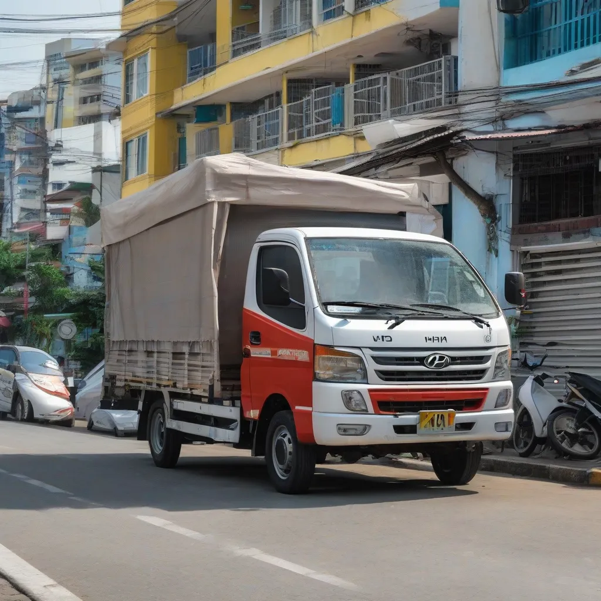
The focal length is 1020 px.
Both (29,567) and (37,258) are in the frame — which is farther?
(37,258)

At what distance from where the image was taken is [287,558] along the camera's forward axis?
621cm

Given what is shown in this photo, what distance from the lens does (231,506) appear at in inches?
334

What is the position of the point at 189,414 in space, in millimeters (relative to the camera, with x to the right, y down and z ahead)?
(-1196, 1227, 10992)

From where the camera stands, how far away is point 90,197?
50469mm

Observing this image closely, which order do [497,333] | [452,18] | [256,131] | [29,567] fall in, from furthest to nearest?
[256,131], [452,18], [497,333], [29,567]

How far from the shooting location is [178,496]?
9.16 m

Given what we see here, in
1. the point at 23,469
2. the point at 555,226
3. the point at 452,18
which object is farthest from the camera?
the point at 452,18

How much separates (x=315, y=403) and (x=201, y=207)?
272cm

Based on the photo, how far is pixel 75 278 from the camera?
6269 centimetres

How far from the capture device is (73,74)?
7888 cm

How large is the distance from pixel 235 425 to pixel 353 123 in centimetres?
1363

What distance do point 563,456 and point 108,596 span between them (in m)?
7.85

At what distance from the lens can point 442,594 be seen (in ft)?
17.2

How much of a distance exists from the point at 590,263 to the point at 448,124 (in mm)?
3928

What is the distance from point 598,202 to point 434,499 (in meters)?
9.06

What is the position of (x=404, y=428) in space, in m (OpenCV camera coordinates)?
(0.87, 1.06, 8.52)

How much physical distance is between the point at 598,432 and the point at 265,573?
6831 millimetres

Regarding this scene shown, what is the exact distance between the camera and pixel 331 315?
8.56m

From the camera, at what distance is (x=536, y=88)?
16734 mm

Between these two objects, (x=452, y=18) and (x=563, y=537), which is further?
(x=452, y=18)

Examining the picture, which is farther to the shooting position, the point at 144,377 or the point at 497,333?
the point at 144,377

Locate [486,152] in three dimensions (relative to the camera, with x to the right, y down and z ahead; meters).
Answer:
(3.26, -2.58, 17.89)
